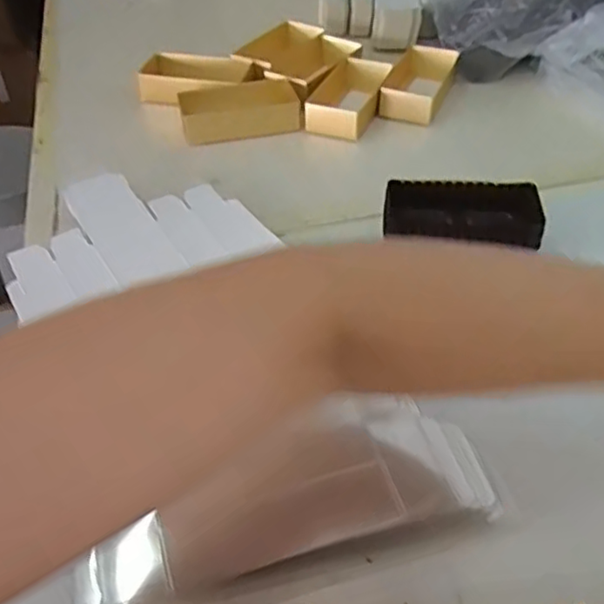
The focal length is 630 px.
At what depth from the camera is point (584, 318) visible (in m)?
0.258

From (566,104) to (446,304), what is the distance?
0.502 metres

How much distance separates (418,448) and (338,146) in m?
0.347

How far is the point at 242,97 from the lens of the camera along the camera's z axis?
641 millimetres

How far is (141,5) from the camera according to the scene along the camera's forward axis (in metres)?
0.932

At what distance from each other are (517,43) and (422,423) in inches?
18.55

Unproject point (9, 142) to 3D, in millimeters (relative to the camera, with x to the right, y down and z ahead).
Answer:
(-530, -289, 1145)

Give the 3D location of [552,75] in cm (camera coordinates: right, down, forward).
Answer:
(26.9, -24.3, 67.9)

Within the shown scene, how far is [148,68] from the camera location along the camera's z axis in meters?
0.684

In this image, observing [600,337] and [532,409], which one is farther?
[532,409]

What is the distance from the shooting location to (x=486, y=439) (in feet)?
1.184

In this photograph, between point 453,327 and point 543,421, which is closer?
point 453,327

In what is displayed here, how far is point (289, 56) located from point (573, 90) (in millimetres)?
317

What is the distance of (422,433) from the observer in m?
0.353

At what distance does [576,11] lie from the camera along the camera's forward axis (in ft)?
2.095

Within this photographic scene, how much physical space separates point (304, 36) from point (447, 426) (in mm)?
542

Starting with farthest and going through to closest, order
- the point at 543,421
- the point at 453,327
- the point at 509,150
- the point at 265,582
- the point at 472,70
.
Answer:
the point at 472,70 > the point at 509,150 > the point at 543,421 > the point at 265,582 > the point at 453,327

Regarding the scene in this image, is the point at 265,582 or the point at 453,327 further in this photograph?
the point at 265,582

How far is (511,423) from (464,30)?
1.540 feet

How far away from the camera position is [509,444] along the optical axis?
36.2 centimetres

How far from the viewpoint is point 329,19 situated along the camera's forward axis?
2.610 ft

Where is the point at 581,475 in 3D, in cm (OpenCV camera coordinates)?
(15.7, 9.7, 35.5)

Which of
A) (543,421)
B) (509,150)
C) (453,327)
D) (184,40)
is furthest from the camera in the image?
(184,40)
